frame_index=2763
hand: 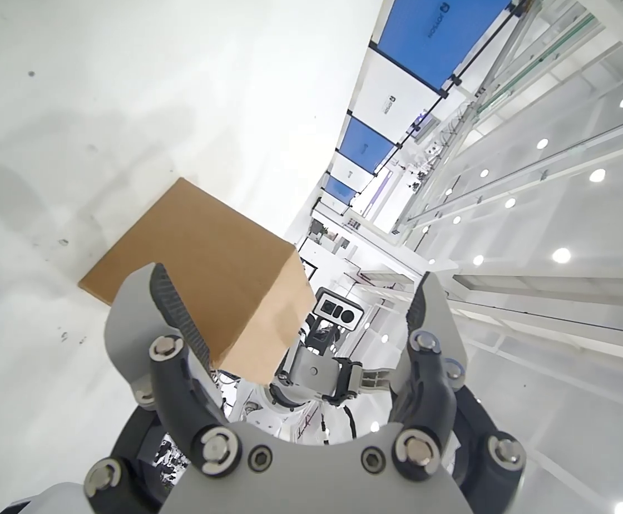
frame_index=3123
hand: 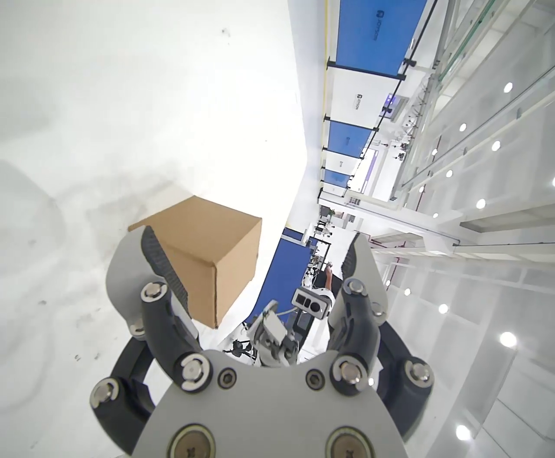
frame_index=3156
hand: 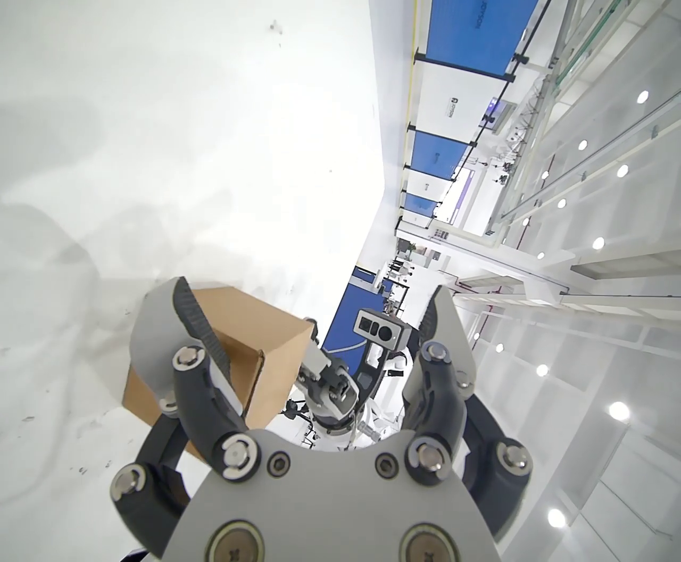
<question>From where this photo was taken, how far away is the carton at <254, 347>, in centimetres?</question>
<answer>14.1 cm</answer>
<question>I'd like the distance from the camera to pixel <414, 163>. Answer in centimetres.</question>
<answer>457.8 cm</answer>
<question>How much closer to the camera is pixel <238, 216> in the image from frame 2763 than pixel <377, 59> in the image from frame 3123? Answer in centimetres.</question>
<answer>245.6 cm</answer>
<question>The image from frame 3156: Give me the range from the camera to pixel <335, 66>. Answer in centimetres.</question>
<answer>23.4 cm</answer>
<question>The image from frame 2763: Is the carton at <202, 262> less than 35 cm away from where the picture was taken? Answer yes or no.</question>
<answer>yes</answer>
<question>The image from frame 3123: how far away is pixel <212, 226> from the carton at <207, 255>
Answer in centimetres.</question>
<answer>3.8 cm</answer>
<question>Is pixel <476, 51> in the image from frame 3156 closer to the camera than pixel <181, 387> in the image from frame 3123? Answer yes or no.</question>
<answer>no</answer>
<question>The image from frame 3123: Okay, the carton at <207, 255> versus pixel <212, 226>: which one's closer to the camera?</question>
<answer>the carton at <207, 255></answer>
